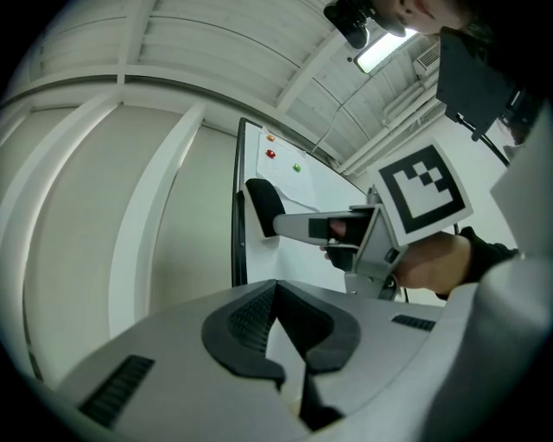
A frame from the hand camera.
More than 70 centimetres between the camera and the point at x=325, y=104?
yes
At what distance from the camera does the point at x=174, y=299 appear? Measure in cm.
approximately 42.0 centimetres
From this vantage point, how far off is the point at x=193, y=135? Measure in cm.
approximately 86.2 centimetres
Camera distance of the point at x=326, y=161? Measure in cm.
approximately 192.7 centimetres
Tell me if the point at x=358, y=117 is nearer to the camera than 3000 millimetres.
yes
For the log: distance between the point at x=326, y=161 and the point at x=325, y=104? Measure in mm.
approximately 869 millimetres
